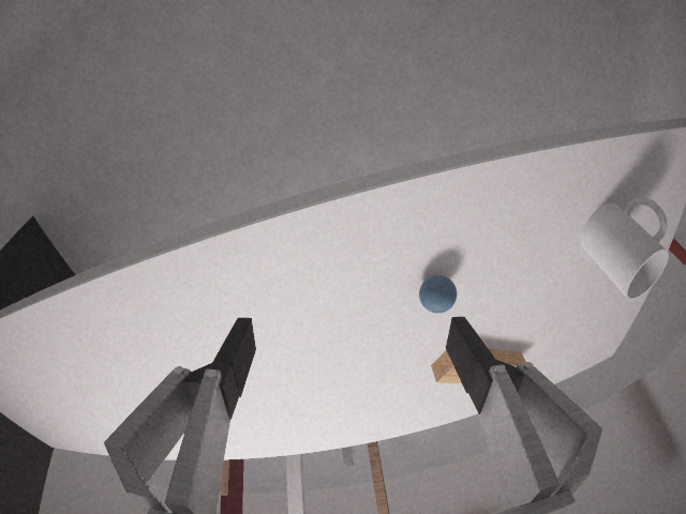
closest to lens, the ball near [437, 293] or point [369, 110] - the ball near [437, 293]
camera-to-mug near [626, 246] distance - 28 cm
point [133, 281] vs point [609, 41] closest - point [133, 281]
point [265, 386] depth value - 47 cm
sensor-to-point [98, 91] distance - 79 cm
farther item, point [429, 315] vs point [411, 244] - point [429, 315]
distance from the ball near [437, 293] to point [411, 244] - 6 cm
